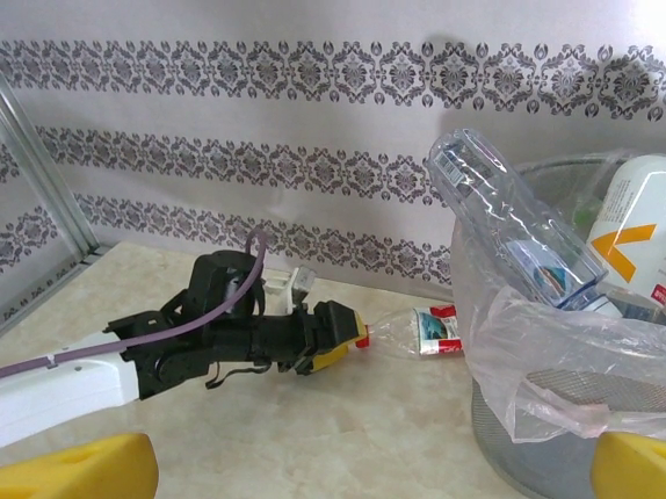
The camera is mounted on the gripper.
If the white bottle @ (658, 194) were nudged toward the picture's centre line, which way would it travel, left or right?

Left.

Seen from the camera, to align the gripper with the white cap @ (601, 306), should I move the white cap @ (601, 306) left or right?

Left.

